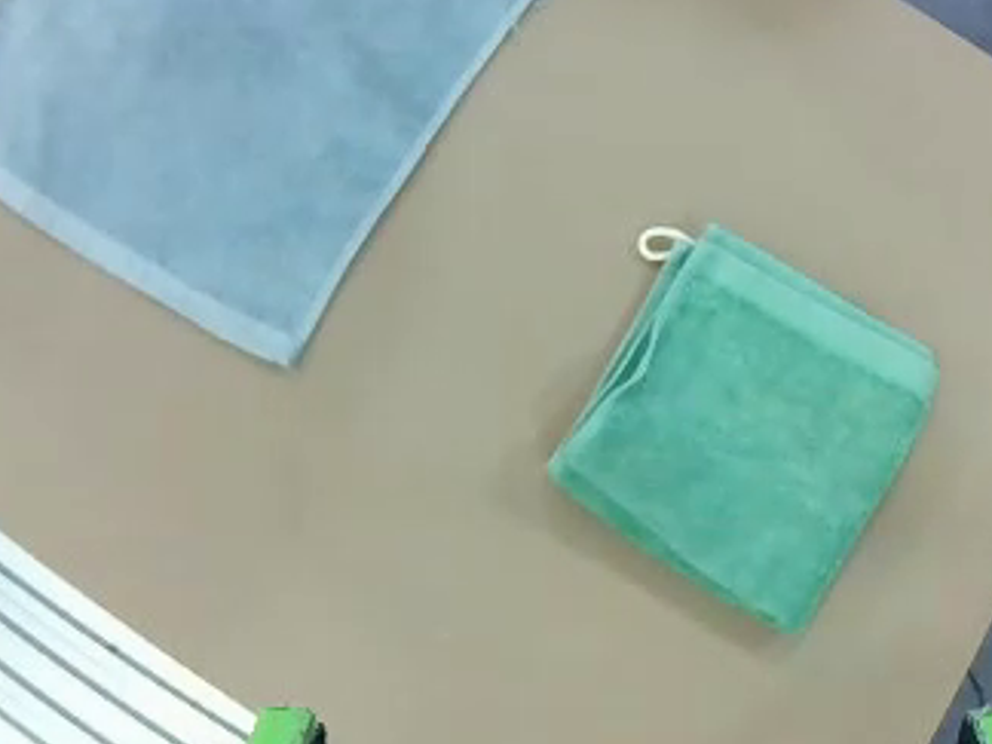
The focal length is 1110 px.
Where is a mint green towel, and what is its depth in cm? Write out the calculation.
Location: (745, 433)
Opposite edges: (667, 562), (825, 293)
Span in the image = sqrt((825 - 667)^2 + (562 - 293)^2) = 312 px
Physical span: about 18.0 cm
Distance = focal length * physical span / span in the image = 1110 * 18.0 / 312 = 64.0 cm
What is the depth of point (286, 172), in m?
0.632
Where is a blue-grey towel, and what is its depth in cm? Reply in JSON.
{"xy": [221, 59], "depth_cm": 64.0}
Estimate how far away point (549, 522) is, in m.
0.616
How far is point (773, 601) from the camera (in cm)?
59.4
